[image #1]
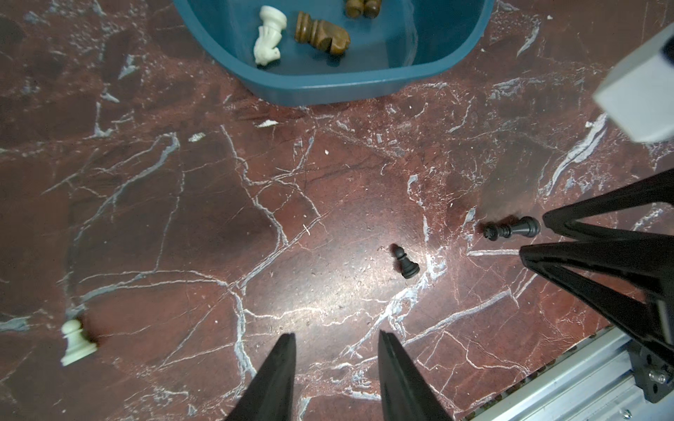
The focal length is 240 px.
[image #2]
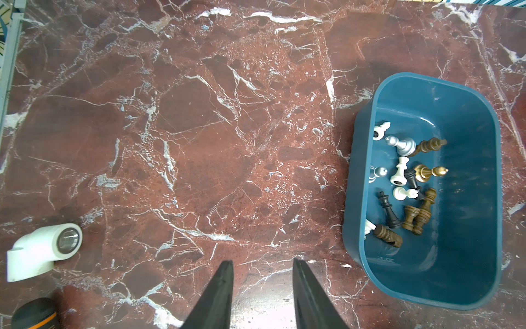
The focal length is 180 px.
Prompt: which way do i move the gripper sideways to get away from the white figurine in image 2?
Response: Left.

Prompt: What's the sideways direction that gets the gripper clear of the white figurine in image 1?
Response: Right.

